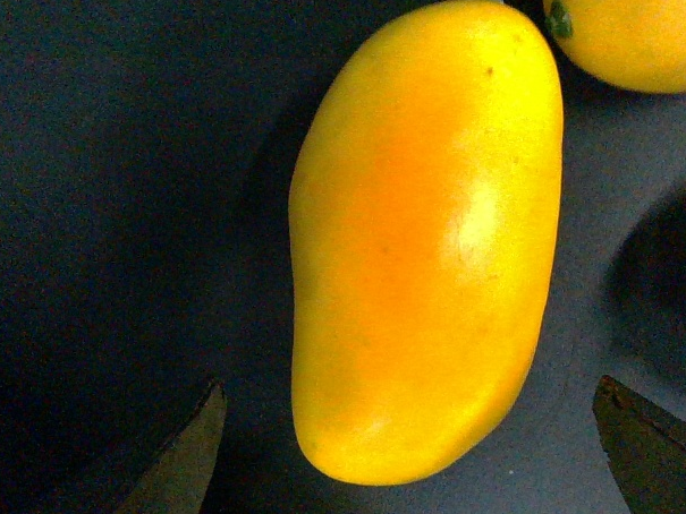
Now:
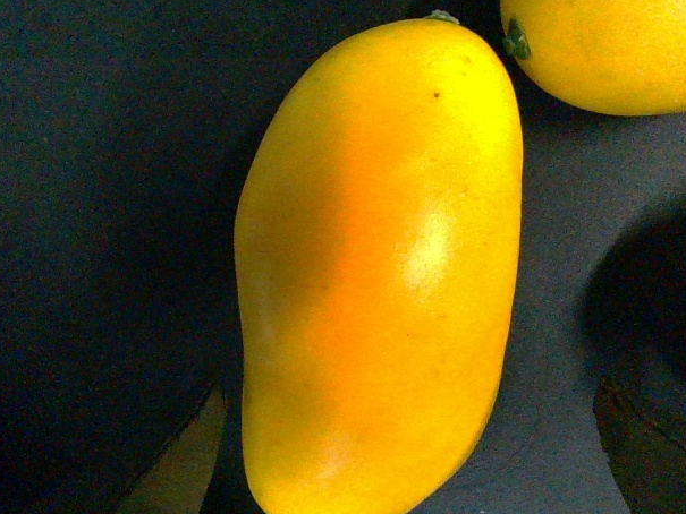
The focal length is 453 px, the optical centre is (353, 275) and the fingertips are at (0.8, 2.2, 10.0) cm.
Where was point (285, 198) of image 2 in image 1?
[345, 170]
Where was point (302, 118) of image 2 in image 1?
[357, 93]
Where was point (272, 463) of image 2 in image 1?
[324, 416]
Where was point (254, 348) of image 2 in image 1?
[308, 309]
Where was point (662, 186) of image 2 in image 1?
out of view
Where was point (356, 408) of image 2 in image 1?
[412, 362]
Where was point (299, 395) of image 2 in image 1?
[354, 351]
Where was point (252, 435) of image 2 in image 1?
[303, 390]
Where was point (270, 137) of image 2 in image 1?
[324, 111]
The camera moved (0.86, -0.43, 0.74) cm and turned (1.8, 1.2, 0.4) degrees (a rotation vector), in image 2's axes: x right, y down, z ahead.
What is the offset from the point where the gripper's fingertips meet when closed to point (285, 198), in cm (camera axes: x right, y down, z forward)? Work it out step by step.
Same point in image 1: (345, 170)
Lens distortion: small
With the camera's turn undone = (345, 170) rotated by (-1.8, -1.2, -0.4) degrees = (335, 185)
Disparity in x = 335 - 285 = 50 px
Pixels from centre = 335 - 353 = -18 px
Depth = (focal length × move right - pixels from centre × move ahead) / disparity = (453 × 0.86 - (-18) × 0.74) / 50 = (389.58 - (-13.32)) / 50 = 402.9 / 50 = 8.1 cm
Right of the camera = (x - centre x) × depth / focal length = (285 - 353) × 8.1 / 453 = -1.2 cm
Down from the camera = (y - centre y) × depth / focal length = (198 - 275) × 8.1 / 453 = -1.4 cm
From the fingertips = (right, down, depth) - fingertips = (-1.2, -1.4, 8.1) - (0.8, 2.2, 10.0) = (-2.0, -3.6, -1.9) cm
If I closed now, would that point be between the fingertips? no
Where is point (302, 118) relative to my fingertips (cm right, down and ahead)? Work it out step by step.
Same point in image 1: (357, 93)
Lens distortion: small
With the camera's turn undone = (357, 93) rotated by (-1.8, -1.2, -0.4) degrees = (346, 109)
Disparity in x = 346 - 302 = 44 px
Pixels from centre = 346 - 353 = -7 px
Depth = (focal length × move right - pixels from centre × move ahead) / disparity = (453 × 0.86 - (-7) × 0.74) / 44 = (389.58 - (-5.18)) / 44 = 394.76 / 44 = 9.0 cm
Right of the camera = (x - centre x) × depth / focal length = (302 - 353) × 9.0 / 453 = -1.0 cm
Down from the camera = (y - centre y) × depth / focal length = (118 - 275) × 9.0 / 453 = -3.1 cm
From the fingertips = (right, down, depth) - fingertips = (-1.0, -3.1, 9.0) - (0.8, 2.2, 10.0) = (-1.8, -5.3, -1.0) cm
If I closed now, would that point be between the fingertips? no
